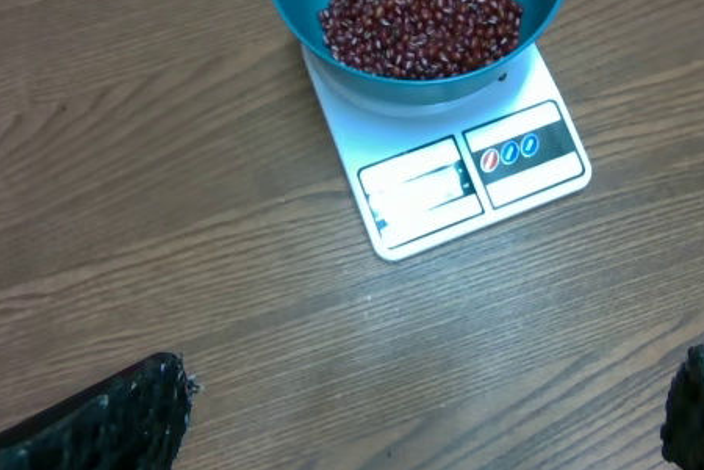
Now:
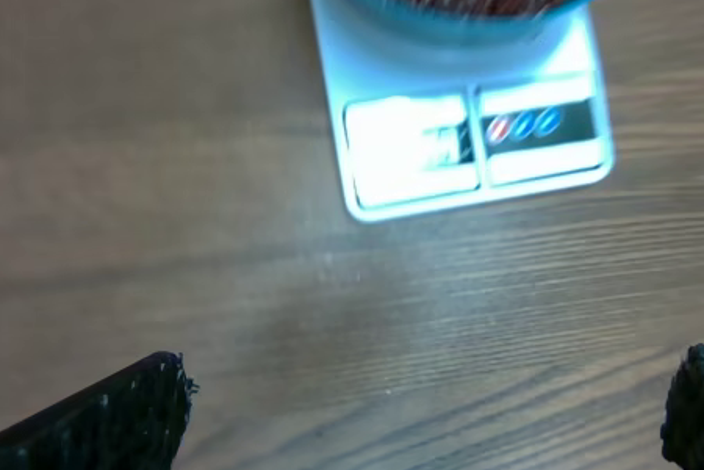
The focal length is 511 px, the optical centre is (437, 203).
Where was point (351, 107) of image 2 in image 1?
[364, 170]
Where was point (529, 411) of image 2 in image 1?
[570, 399]
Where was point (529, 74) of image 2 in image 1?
[504, 110]
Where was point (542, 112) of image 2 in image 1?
[522, 138]
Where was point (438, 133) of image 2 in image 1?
[440, 173]
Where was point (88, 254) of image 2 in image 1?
[167, 334]
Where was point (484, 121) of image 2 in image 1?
[475, 156]
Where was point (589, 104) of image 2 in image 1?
[561, 123]
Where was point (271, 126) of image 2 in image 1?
[300, 197]
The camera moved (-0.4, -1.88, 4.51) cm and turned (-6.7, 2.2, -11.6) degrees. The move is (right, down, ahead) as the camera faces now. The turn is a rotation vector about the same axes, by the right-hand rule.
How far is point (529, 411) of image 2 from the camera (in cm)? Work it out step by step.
Match in image 1: (570, 399)
Lens distortion: small
Corrected for the turn = (570, 399) rotated by (6.7, -2.2, 11.6) degrees = (510, 352)
Disparity in y = 352 − 411 = -59 px
Pixels from centre = 352 − 203 = 149 px
Depth = (focal length × move down − pixels from centre × move ahead) ÷ disparity = (511 × (-1.88) − 149 × 4.51) ÷ (-59) = (-960.68 − 671.99) ÷ (-59) = -1632.67 ÷ (-59) = 27.7 cm
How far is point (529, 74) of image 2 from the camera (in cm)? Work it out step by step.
Match in image 1: (504, 110)
Lens distortion: small
Corrected for the turn = (504, 110) rotated by (6.7, -2.2, 11.6) degrees = (510, 62)
Disparity in x = 510 − 529 = -19 px
Pixels from centre = 510 − 437 = 73 px
Depth = (focal length × move right − pixels from centre × move ahead) ÷ disparity = (511 × (-0.4) − 73 × 4.51) ÷ (-19) = (-204.4 − 329.23) ÷ (-19) = -533.63 ÷ (-19) = 28.1 cm
